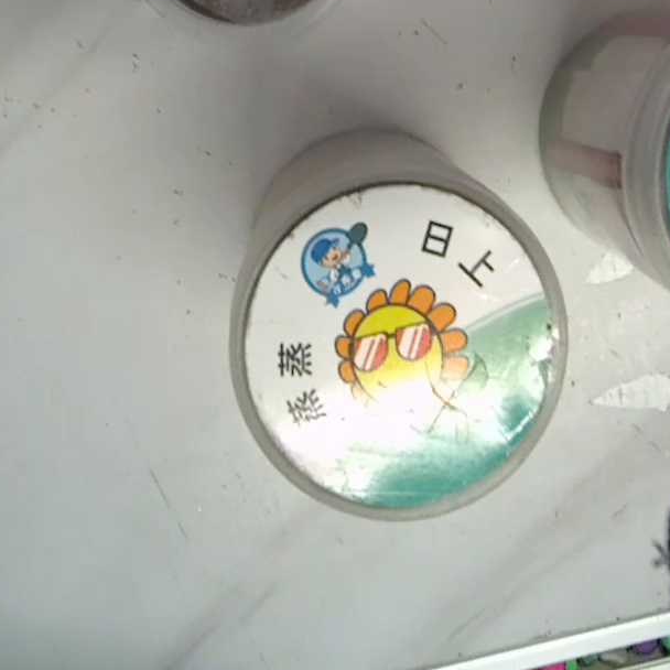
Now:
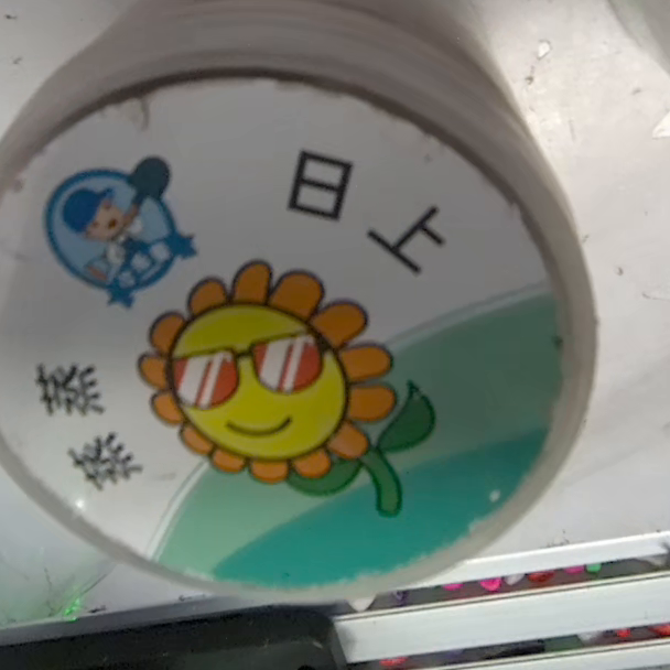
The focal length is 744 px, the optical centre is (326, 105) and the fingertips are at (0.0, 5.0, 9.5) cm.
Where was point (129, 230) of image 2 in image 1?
[342, 262]
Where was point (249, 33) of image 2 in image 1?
[403, 166]
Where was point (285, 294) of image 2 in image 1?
[416, 299]
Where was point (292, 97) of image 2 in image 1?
[427, 193]
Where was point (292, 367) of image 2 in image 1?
[415, 344]
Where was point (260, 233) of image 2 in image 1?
[407, 263]
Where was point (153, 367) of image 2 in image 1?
[343, 344]
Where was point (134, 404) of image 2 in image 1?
[329, 369]
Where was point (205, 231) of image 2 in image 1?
[380, 262]
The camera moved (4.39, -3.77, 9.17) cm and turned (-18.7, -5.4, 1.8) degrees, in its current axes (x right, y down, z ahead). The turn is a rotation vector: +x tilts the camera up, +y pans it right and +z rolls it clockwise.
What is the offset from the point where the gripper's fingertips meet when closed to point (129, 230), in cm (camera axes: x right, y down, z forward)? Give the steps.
In image 1: (342, 262)
Lens distortion: small
With the camera's turn undone = (342, 262) rotated by (18.7, 5.4, -1.8) degrees = (413, 15)
Disparity in x = 413 - 129 = 284 px
Pixels from centre = 413 - 326 = 87 px
Depth = (focal length × move right - pixels from centre × move ahead) / disparity = (744 × 4.39 - 87 × 9.17) / 284 = (3266.16 - 797.79) / 284 = 2468.37 / 284 = 8.7 cm
Right of the camera = (x - centre x) × depth / focal length = (129 - 326) × 8.7 / 744 = -2.3 cm
Down from the camera = (y - centre y) × depth / focal length = (230 - 105) × 8.7 / 744 = 1.5 cm
Offset = (right, down, depth) - fingertips = (-2.3, 1.5, 8.7) - (0.0, 5.0, 9.5) = (-2.3, -3.5, -0.8) cm
Between the fingers? no
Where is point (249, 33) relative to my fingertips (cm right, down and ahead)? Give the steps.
In image 1: (403, 166)
Lens distortion: small
With the camera's turn undone = (403, 166) rotated by (18.7, 5.4, -1.8) degrees = (477, -86)
Disparity in x = 477 - 249 = 228 px
Pixels from centre = 477 - 326 = 151 px
Depth = (focal length × move right - pixels from centre × move ahead) / disparity = (744 × 4.39 - 151 × 9.17) / 228 = (3266.16 - 1384.67) / 228 = 1881.49 / 228 = 8.3 cm
Right of the camera = (x - centre x) × depth / focal length = (249 - 326) × 8.3 / 744 = -0.9 cm
Down from the camera = (y - centre y) × depth / focal length = (33 - 105) × 8.3 / 744 = -0.8 cm
Offset = (right, down, depth) - fingertips = (-0.9, -0.8, 8.3) - (0.0, 5.0, 9.5) = (-0.9, -5.8, -1.2) cm
Between the fingers? no
